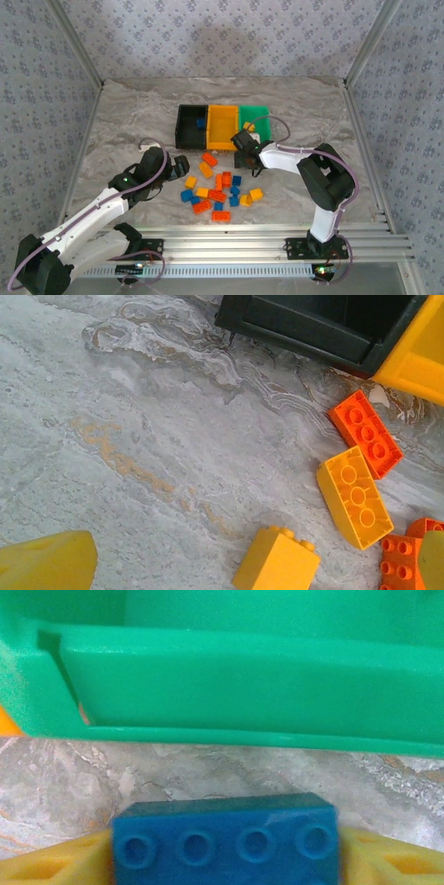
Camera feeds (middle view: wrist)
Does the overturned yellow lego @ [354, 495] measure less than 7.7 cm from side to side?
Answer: Yes.
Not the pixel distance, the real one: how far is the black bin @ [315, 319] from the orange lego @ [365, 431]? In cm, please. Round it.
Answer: 10 cm.
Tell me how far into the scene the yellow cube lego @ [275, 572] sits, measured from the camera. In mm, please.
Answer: 181 mm.
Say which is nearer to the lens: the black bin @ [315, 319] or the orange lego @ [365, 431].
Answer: The black bin.
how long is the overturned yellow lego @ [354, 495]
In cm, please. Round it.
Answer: 6 cm.
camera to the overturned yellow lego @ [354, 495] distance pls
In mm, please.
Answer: 228 mm.
